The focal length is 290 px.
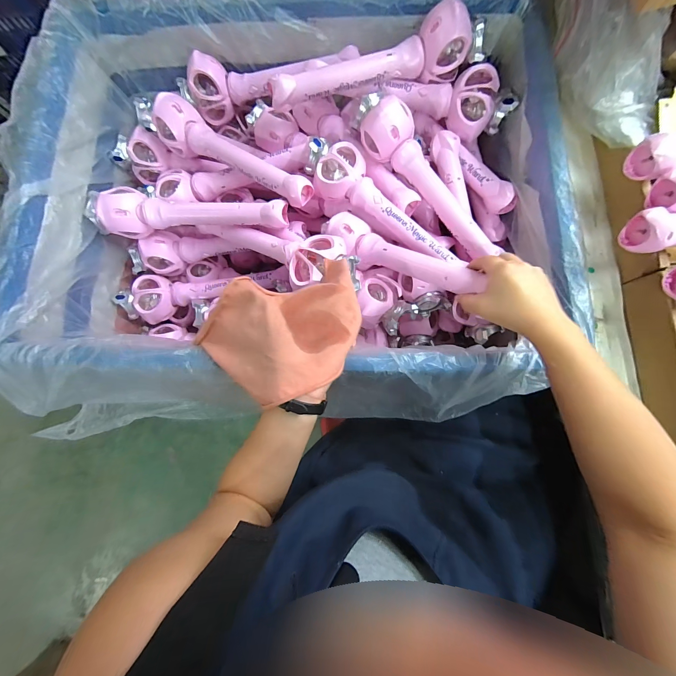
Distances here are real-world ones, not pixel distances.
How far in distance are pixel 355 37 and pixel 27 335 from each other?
724 millimetres

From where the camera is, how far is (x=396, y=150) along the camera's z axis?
490 mm

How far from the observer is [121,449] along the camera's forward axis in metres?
1.071

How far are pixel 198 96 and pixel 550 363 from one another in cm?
74.9

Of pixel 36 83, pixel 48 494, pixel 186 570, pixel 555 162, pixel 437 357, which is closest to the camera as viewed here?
pixel 186 570

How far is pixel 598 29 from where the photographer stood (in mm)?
366

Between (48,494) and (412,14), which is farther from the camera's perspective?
(48,494)

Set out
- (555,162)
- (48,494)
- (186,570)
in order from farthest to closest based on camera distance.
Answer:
(48,494), (555,162), (186,570)

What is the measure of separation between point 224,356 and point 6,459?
130.1 cm

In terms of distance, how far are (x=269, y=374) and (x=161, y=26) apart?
64.4cm

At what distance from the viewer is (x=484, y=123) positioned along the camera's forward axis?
50.6cm

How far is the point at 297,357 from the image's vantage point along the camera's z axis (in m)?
0.312

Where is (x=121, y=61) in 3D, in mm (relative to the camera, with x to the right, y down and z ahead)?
(-417, -531, 558)

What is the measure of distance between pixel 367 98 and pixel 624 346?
0.549m

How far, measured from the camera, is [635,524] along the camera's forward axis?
243 mm

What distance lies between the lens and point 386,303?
0.493 meters

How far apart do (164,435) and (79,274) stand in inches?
29.93

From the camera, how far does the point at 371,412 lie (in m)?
0.444

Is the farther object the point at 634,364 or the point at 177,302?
the point at 177,302

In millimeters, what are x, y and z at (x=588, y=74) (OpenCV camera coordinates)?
(335, -353, 388)

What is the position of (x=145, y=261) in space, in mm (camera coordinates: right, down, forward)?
(-387, -154, 583)

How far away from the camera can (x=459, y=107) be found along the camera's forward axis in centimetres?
49.5

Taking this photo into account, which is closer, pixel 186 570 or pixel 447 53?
pixel 186 570
